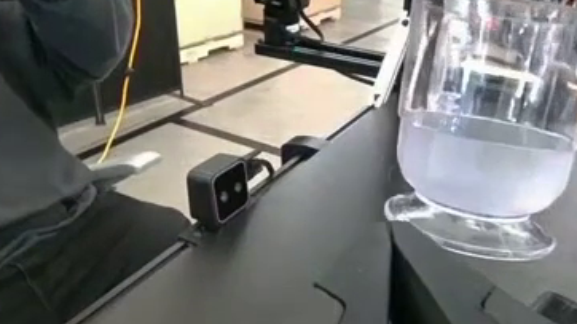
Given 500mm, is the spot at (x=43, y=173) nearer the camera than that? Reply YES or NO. NO
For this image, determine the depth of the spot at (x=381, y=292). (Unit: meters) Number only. 0.072
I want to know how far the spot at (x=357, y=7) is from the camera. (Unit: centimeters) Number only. 422.9
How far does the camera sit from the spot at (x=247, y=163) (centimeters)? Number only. 44.6
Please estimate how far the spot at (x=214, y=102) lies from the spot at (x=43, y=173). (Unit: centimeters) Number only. 205.0
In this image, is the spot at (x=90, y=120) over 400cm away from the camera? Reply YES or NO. NO
